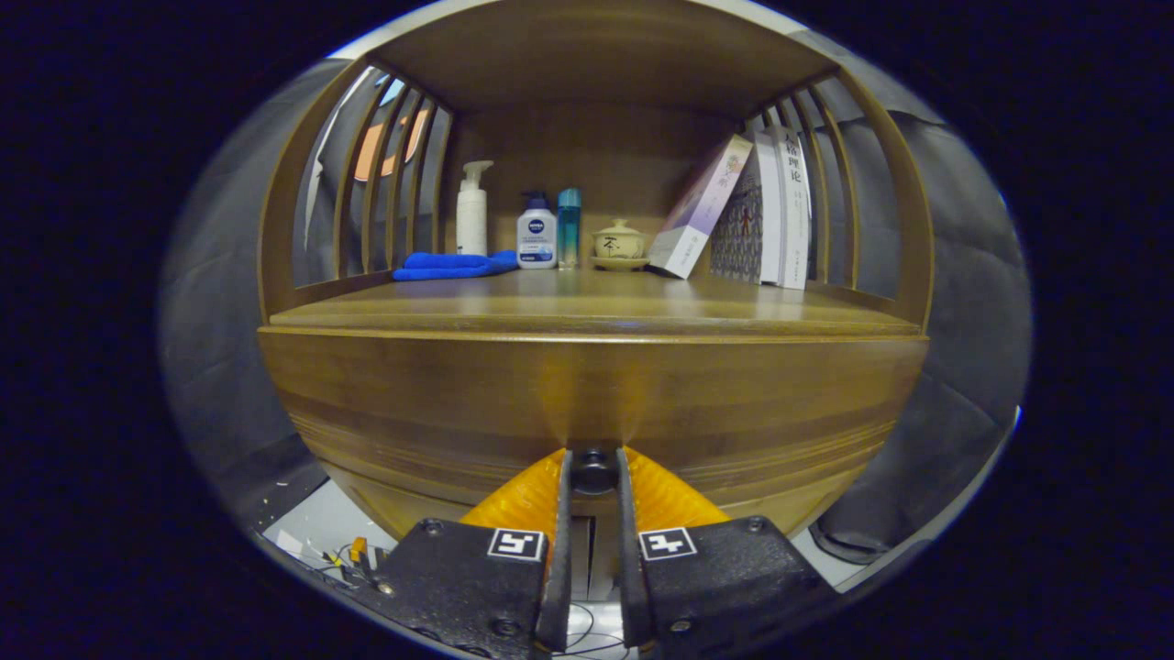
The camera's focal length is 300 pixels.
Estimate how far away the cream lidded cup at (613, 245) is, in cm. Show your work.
Actual span ≈ 7.2 cm
Opposite edges: (593, 245), (646, 245)
Span in the image = 646 - 593 = 53 px
Depth = focal length · actual span / span in the image = 300 · 7.2 / 53 = 40.8 cm
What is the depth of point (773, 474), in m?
0.146
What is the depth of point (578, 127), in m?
0.377
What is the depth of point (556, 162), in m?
0.404
